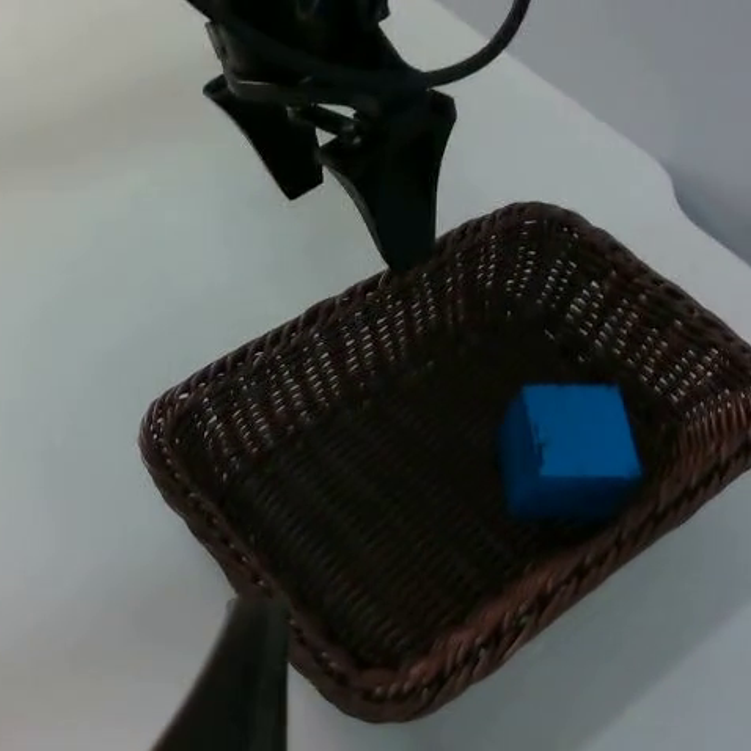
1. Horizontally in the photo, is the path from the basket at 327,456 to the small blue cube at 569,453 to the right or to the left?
right
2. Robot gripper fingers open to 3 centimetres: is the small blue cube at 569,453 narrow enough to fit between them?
no
